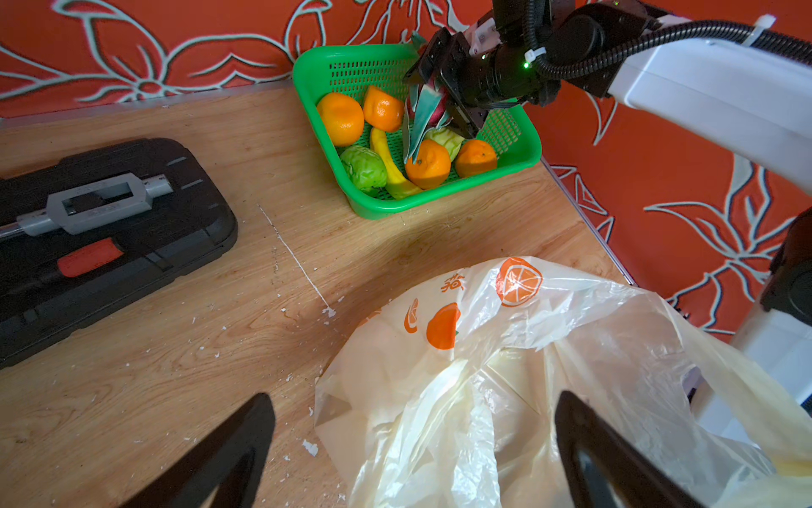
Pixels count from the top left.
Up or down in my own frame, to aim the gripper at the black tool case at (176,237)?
down
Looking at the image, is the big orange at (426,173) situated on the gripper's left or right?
right
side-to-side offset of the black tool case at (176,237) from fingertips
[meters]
0.239 to the left
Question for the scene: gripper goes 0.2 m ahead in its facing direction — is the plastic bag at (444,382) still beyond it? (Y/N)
N
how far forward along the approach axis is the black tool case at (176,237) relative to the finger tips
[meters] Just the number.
0.205
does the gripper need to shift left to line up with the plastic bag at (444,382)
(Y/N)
N
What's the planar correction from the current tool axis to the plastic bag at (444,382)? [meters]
0.027 to the right, 0.104 down
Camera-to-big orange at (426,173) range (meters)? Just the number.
0.445
